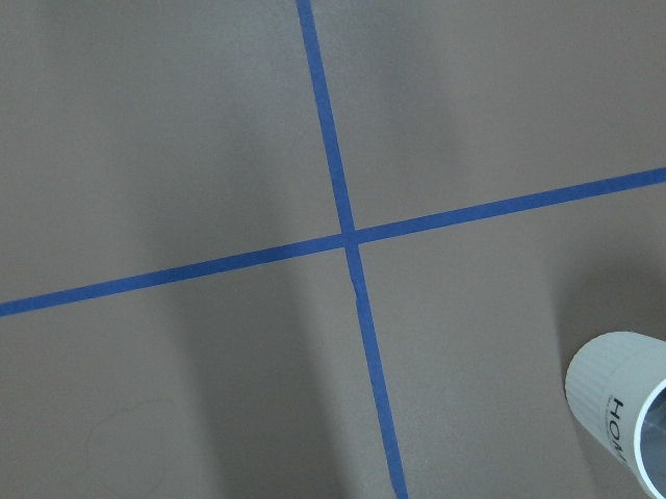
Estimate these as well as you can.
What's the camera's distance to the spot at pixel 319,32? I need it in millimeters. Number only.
345
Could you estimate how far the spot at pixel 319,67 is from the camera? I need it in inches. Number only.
13.6
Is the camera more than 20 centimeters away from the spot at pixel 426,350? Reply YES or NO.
YES
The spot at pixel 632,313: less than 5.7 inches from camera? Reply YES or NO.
NO
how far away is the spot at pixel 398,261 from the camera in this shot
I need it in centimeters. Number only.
34.8
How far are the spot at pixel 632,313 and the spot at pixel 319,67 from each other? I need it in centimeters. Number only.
28.2
